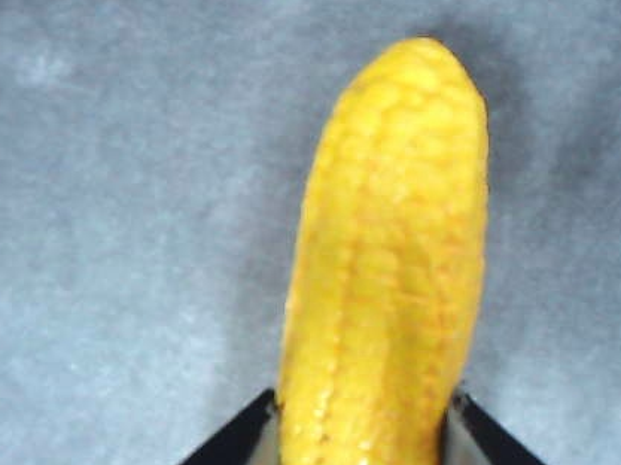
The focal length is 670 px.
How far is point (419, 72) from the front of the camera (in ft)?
0.400

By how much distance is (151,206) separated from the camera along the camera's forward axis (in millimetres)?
161

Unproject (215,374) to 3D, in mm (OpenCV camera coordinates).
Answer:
(-23, 35, 165)

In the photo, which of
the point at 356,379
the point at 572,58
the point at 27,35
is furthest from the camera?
the point at 27,35

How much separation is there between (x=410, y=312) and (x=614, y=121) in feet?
0.207

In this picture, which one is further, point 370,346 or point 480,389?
point 480,389

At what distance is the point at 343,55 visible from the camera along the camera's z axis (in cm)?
14.7

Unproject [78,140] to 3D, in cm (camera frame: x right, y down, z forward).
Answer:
(-5.3, -2.1, 16.2)

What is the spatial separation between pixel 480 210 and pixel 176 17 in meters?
0.080

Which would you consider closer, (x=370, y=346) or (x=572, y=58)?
(x=370, y=346)

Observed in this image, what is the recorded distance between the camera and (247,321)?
0.161 meters

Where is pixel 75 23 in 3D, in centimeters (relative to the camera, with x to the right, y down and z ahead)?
(-5.2, -4.6, 15.8)

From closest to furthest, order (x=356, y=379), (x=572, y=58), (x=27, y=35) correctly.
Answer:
(x=356, y=379), (x=572, y=58), (x=27, y=35)

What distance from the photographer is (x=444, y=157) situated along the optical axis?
118 mm

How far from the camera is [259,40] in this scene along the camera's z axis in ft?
0.493

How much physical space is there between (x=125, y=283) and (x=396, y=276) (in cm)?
7.7

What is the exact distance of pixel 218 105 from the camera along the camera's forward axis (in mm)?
154

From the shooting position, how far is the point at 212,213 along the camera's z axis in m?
0.159

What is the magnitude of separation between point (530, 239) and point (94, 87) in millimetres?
104

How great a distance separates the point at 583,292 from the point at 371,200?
0.060 m

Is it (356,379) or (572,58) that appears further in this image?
(572,58)

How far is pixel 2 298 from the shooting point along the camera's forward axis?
0.173 m

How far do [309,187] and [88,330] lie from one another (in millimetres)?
75
